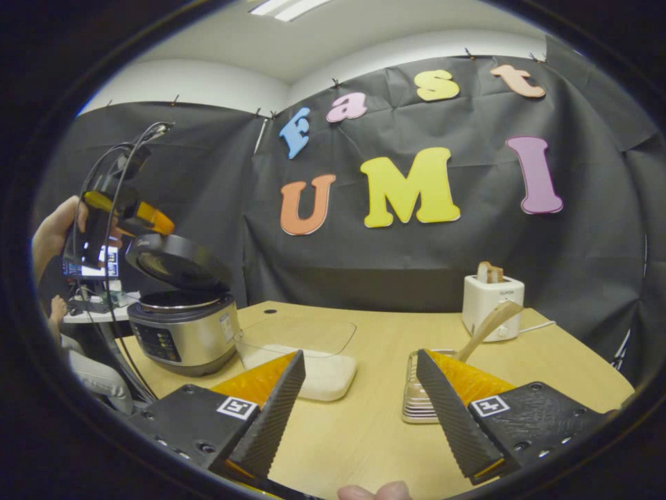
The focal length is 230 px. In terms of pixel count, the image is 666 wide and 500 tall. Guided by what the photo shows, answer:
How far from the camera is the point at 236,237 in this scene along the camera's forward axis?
3.981 feet

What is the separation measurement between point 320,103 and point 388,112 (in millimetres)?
440

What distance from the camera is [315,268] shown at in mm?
973

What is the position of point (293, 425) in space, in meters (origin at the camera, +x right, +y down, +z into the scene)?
(-0.068, 0.280, 0.229)

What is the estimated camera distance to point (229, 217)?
1.162m

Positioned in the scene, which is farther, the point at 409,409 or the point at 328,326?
the point at 328,326

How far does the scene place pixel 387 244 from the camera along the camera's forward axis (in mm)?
796

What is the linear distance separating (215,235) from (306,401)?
3.414 ft

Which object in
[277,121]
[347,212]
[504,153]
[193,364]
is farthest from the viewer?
[277,121]

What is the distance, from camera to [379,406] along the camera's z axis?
26.8 cm

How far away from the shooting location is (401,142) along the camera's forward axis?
748 mm

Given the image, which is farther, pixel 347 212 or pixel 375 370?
pixel 347 212

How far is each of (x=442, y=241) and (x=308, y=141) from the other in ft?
2.732

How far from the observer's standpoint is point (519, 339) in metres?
0.379

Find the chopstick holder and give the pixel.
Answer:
[417,396]

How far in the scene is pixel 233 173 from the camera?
1.149m

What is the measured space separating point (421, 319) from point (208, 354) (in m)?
0.627

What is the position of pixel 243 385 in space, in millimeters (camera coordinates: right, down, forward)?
(-46, 72, 86)
